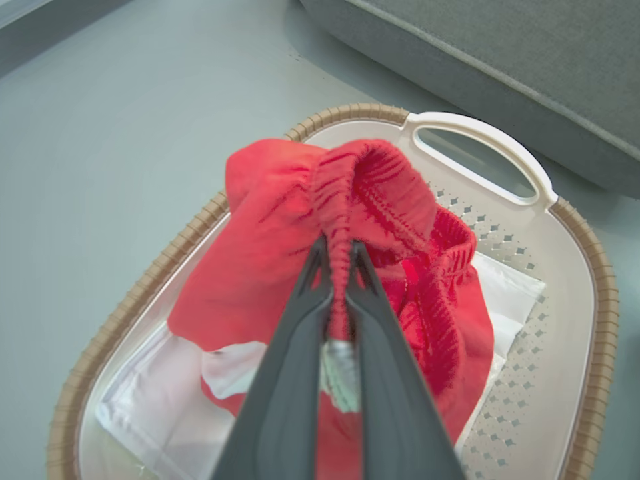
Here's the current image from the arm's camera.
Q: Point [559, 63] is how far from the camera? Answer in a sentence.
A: As far as I can tell, point [559, 63] is 24.8 cm from the camera.
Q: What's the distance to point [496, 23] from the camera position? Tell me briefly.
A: The camera sees point [496, 23] at a depth of 25.3 cm.
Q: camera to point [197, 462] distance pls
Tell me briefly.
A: The range from the camera to point [197, 462] is 18.1 cm.
